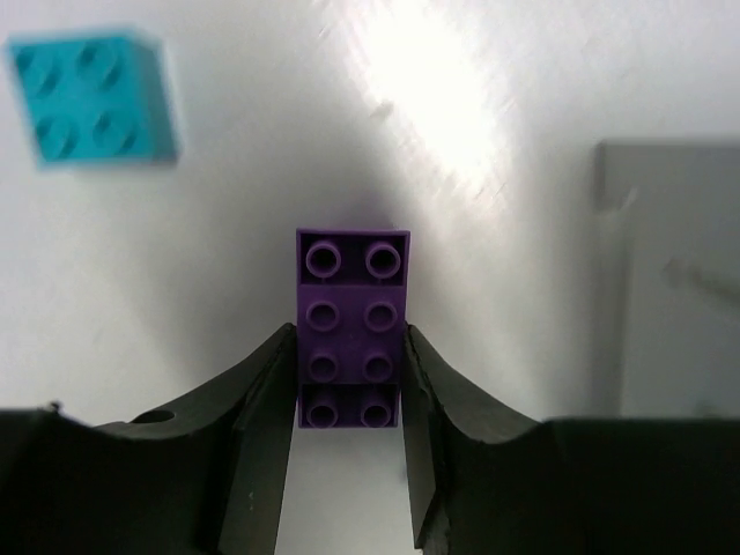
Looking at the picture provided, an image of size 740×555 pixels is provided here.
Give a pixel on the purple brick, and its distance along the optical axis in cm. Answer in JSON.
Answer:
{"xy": [352, 289], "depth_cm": 12.8}

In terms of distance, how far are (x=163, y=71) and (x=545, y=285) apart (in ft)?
0.445

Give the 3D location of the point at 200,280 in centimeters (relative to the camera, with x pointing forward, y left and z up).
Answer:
(14.9, 5.6, 0.1)

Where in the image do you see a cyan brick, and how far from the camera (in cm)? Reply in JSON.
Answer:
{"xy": [93, 98], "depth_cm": 11.4}

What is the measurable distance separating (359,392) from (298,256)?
4.7 centimetres

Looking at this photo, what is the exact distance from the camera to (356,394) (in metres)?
0.140

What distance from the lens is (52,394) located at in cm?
16.0

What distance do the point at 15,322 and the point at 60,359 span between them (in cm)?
1.9

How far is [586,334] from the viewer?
0.158 metres

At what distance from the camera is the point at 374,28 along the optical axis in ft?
0.421

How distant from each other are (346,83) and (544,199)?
0.071 meters

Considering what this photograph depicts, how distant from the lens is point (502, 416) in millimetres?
76

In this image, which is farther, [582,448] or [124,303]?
[124,303]

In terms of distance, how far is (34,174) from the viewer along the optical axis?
0.138 m

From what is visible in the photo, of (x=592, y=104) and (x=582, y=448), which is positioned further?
(x=592, y=104)

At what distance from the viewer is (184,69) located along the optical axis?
0.130 meters

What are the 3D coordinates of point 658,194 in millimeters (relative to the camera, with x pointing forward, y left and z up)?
(115, -74, 23)

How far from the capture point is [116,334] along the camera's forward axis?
6.07 inches

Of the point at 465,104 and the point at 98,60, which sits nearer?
the point at 98,60
